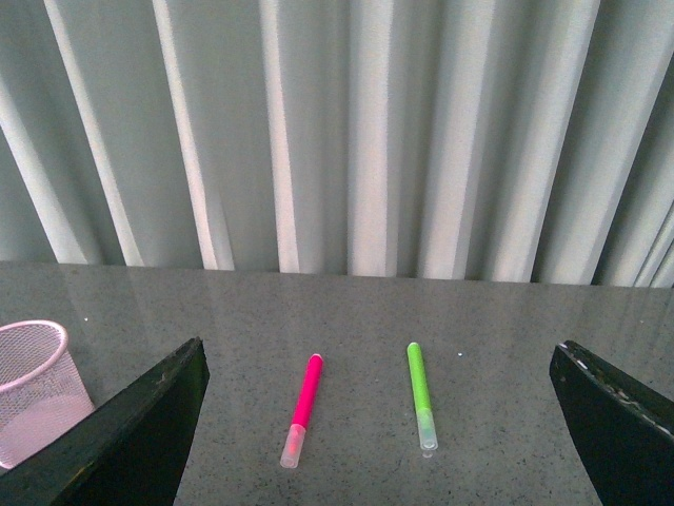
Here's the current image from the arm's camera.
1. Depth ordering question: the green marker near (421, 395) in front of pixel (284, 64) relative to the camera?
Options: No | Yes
Yes
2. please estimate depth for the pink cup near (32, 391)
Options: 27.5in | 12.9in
12.9in
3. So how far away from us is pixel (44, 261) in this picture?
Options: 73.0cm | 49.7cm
73.0cm
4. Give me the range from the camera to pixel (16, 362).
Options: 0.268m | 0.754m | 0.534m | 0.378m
0.378m
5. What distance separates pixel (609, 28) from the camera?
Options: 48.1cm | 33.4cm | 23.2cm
48.1cm
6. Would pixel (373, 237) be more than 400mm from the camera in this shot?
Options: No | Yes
Yes
